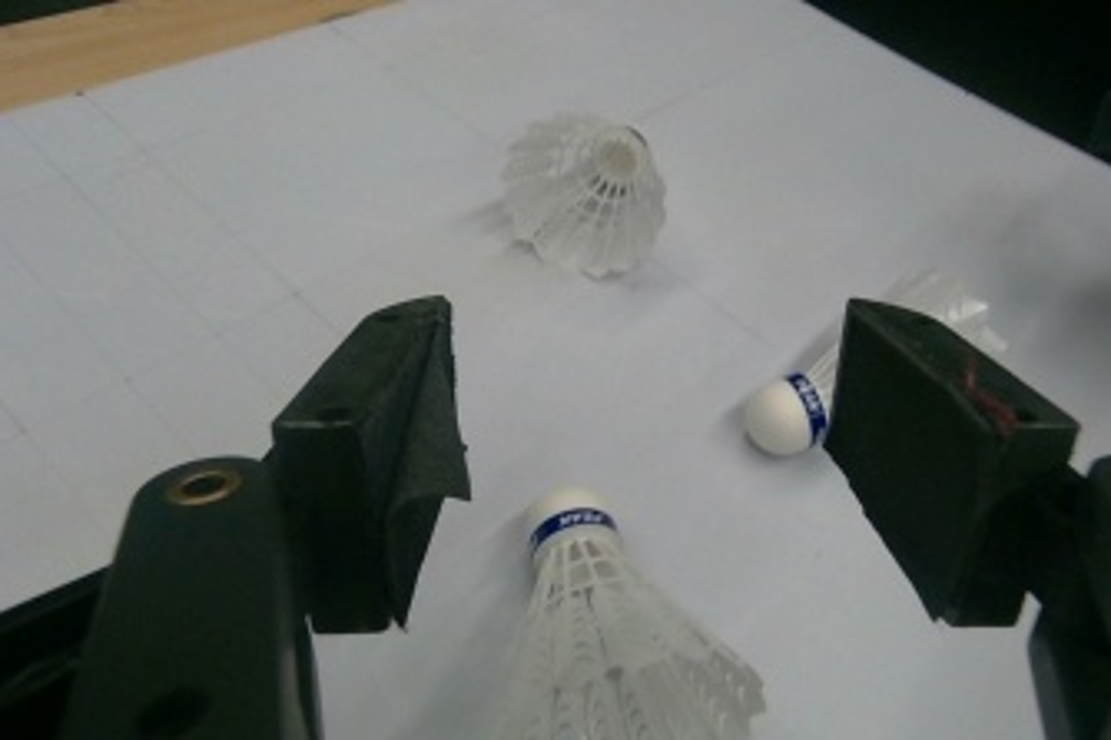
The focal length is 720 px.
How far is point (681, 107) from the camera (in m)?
0.383
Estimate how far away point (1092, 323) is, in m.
0.333
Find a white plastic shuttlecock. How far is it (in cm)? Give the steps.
Location: (582, 200)
Endpoints: (505, 167), (663, 219)
Apparent size = sqrt((663 - 505)^2 + (219 - 167)^2) = 166 px
True size: about 6.3 cm
Distance from the camera = focal length * true size / apparent size = 720 * 6.3 / 166 = 27.3 cm
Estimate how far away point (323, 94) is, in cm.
33.2
